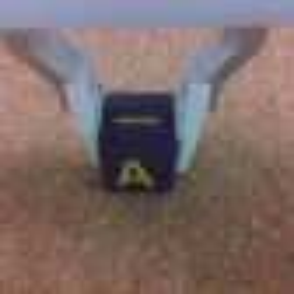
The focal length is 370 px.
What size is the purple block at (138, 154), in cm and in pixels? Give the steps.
Physical size ≈ 4.6 cm
Endpoints: (138, 96), (138, 190)
Size in the image = 190 − 96 = 94 px
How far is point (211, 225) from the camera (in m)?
0.175
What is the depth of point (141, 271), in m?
0.161
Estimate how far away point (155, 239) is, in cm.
16.9
